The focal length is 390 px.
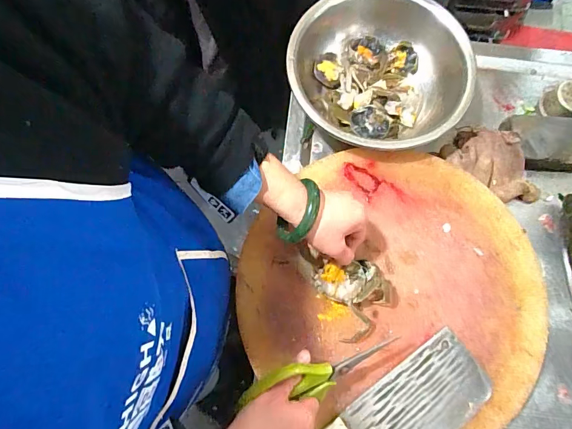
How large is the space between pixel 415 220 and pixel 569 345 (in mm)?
276

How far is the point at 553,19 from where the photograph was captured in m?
1.999

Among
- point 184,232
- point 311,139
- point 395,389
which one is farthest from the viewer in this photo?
point 311,139

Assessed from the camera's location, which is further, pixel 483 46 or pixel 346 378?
pixel 483 46

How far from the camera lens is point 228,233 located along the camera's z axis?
1.698 feet

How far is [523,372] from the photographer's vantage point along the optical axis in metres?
0.498

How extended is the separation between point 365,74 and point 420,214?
269 millimetres

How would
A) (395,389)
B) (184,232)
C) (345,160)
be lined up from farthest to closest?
1. (345,160)
2. (395,389)
3. (184,232)

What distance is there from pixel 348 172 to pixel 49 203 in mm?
430

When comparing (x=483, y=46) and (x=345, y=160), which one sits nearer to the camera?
(x=345, y=160)

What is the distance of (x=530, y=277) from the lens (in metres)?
0.533

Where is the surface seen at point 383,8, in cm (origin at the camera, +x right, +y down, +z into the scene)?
(16.1, -33.9, 63.8)

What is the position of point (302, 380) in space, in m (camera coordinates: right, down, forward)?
(0.018, 0.182, 0.425)

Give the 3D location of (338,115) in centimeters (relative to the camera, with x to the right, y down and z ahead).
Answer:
(8.2, -15.5, 60.6)

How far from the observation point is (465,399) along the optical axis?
481 mm

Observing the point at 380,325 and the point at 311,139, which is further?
the point at 311,139

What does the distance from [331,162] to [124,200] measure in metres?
0.366

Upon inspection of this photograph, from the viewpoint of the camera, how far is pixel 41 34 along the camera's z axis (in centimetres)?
22.0

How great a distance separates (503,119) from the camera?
0.633 meters

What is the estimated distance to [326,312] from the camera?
0.517 meters

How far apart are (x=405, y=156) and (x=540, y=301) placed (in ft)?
0.895

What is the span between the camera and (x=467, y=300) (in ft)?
1.711

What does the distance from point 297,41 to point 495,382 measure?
547 mm
